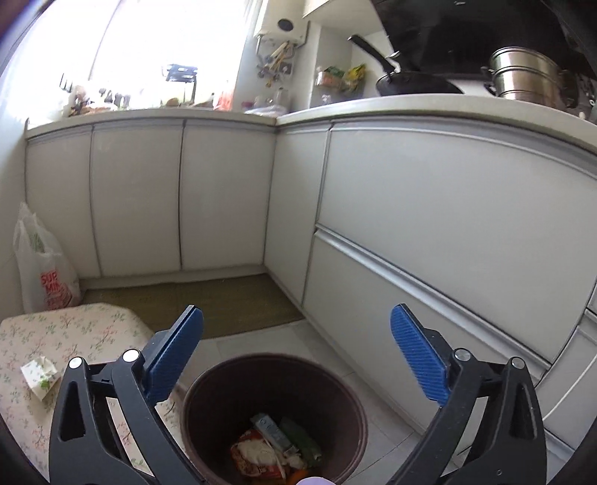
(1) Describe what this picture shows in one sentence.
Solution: A gripper with blue pads is held above a dark round bin with some rubbish in it, with white cabinets, a counter holding a pan and a metal pot, and a floral-covered surface around it.
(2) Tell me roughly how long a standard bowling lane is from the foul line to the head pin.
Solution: A standard bowling lane is about 18.3 metres (60 feet) from the foul line to the head pin.
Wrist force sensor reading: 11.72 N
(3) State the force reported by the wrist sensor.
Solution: 11.72 N
(4) Depth-wise, the bin seen at (276, 414) or the surface at (312, 329): which comes first? Answer in a sentence.
Solution: For the bin seen at (276, 414) versus the surface at (312, 329), closer to the camera is the bin seen at (276, 414).
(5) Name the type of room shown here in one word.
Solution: Kitchen
(6) depth from camera for the surface at (293, 258)
Answer in a sentence.
Solution: Along the camera's viewing axis, the surface at (293, 258) is 876 mm out.
